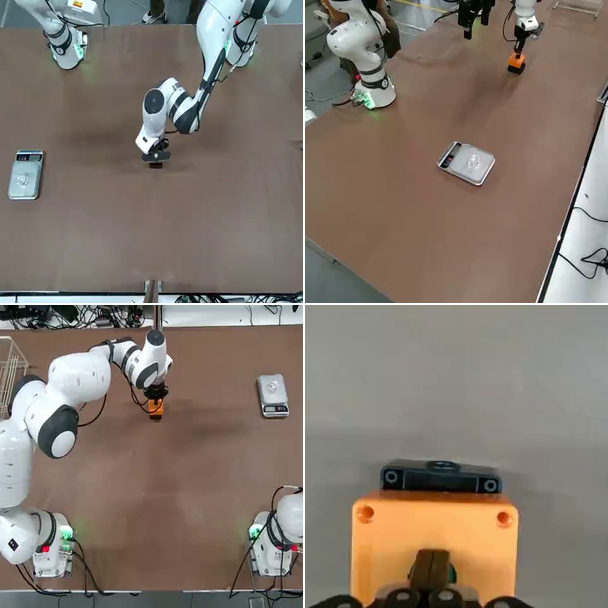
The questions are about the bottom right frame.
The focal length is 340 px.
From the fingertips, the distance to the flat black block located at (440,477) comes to 5.4 cm.
